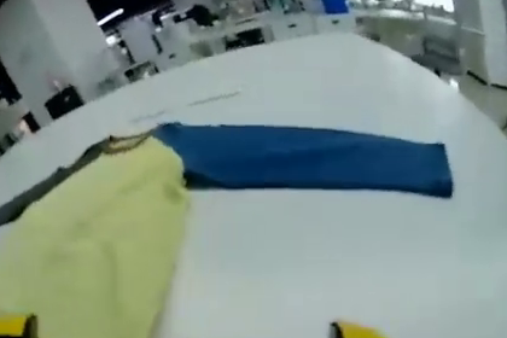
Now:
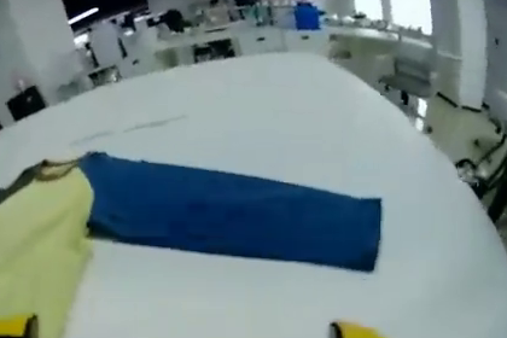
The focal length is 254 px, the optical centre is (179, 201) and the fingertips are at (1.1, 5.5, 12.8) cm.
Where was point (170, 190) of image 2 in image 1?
[259, 144]
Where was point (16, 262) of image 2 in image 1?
[96, 226]
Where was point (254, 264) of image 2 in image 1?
[350, 195]
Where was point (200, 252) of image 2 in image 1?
[302, 189]
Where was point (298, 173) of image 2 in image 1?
[365, 125]
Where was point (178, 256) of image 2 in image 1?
[283, 194]
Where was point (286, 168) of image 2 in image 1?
[354, 122]
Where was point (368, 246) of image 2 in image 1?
[442, 177]
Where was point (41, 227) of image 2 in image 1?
[122, 190]
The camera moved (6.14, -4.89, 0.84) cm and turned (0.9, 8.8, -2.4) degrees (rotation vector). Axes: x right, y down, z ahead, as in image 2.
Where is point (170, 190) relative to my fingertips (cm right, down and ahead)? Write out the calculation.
Match in image 1: (259, 144)
Lens distortion: small
Without the rotation = (259, 144) rotated by (-0.9, -8.8, 2.4) degrees = (220, 153)
Disparity in x = 220 - 170 = 50 px
Pixels from centre = 220 - 179 = 41 px
Depth = (focal length * move right - pixels from centre * move ahead) / disparity = (254 * 6.14 - 41 * 0.84) / 50 = (1559.56 - 34.44) / 50 = 1525.12 / 50 = 30.5 cm
Right of the camera = (x - centre x) * depth / focal length = (170 - 179) * 30.5 / 254 = -1.1 cm
Down from the camera = (y - centre y) * depth / focal length = (190 - 201) * 30.5 / 254 = -1.3 cm
From the fingertips = (right, down, depth) - fingertips = (-1.1, -1.3, 30.5) - (1.1, 5.5, 12.8) = (-2.2, -6.8, 17.7) cm
Would closing now pinch that exact spot? no
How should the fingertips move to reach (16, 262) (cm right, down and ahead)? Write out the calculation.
Match in image 1: (96, 226)
Lens distortion: too large to triangulate
Depth by eye ~ 26.0 cm
Right of the camera ~ -20.2 cm
Down from the camera ~ 7.5 cm
From the fingertips = (right, down, depth) - fingertips = (-20.2, 7.5, 26.0) - (1.1, 5.5, 12.8) = (-21.3, 2.0, 13.2) cm
Would closing now pinch that exact spot? no
